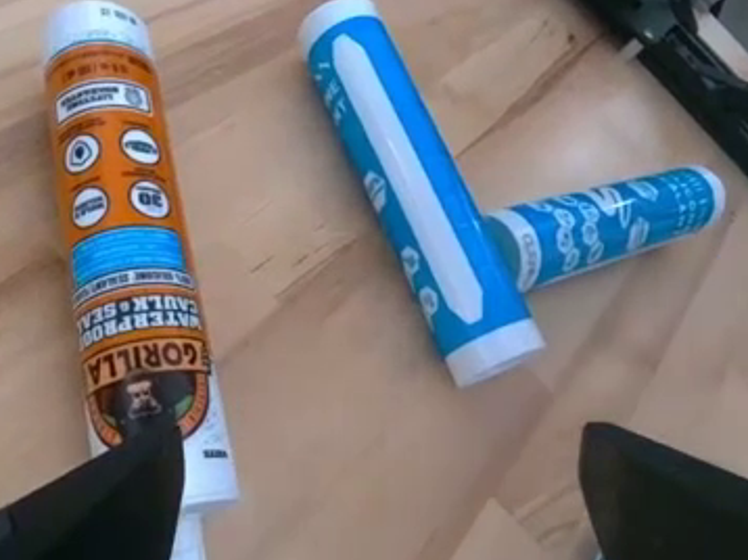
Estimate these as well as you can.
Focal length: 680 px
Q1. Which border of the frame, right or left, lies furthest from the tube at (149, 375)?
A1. right

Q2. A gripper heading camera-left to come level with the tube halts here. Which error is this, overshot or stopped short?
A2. stopped short

